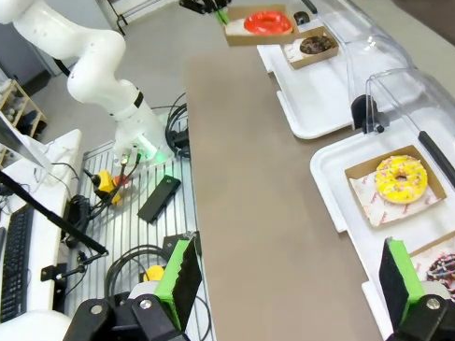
Which of the two, the red donut near column 266, row 21 or the cardboard box near column 307, row 59, is further from the camera?

The cardboard box.

how big is the red donut near column 266, row 21 lengthwise

8.9 cm.

